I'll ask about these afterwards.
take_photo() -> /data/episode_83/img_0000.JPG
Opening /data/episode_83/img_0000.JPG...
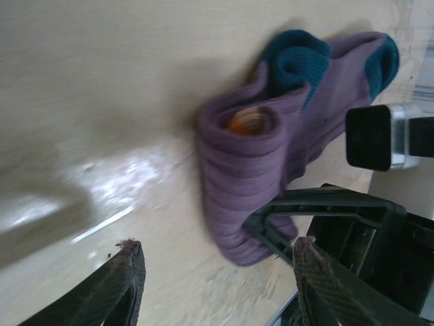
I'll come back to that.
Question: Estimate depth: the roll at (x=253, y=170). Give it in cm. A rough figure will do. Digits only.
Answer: 12

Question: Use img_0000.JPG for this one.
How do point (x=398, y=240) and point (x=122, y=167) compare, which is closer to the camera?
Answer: point (x=122, y=167)

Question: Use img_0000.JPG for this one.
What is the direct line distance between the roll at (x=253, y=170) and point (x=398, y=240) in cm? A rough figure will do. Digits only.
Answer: 10

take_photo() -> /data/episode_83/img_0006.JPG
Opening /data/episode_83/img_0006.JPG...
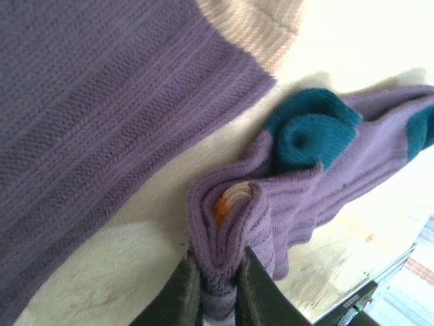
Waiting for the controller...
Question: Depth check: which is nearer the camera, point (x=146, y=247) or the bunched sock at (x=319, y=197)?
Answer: point (x=146, y=247)

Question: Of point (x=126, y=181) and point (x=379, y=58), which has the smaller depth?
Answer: point (x=126, y=181)

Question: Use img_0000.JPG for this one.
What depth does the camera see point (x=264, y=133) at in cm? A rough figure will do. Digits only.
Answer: 12

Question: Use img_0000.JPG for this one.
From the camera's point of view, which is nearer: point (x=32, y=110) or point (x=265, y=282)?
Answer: point (x=32, y=110)

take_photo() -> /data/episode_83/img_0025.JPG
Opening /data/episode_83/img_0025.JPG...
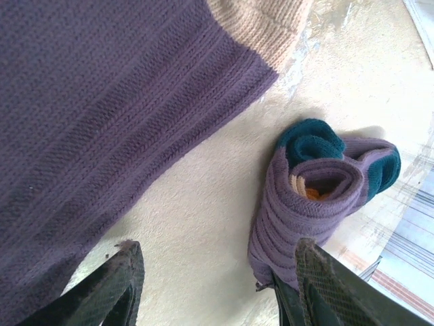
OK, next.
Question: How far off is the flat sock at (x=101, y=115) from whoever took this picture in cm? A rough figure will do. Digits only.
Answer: 7

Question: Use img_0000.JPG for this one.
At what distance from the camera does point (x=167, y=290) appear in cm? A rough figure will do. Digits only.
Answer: 15

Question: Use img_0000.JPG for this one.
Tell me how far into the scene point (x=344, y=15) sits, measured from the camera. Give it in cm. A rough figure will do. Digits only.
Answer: 19

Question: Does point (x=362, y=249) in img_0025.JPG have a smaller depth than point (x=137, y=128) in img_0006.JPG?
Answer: no

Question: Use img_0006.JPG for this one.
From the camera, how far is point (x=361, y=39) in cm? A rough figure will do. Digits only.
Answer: 13

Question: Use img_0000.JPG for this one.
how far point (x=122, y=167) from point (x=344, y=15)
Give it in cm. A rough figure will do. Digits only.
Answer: 19

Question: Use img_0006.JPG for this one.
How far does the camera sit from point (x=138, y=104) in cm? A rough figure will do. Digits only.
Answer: 6

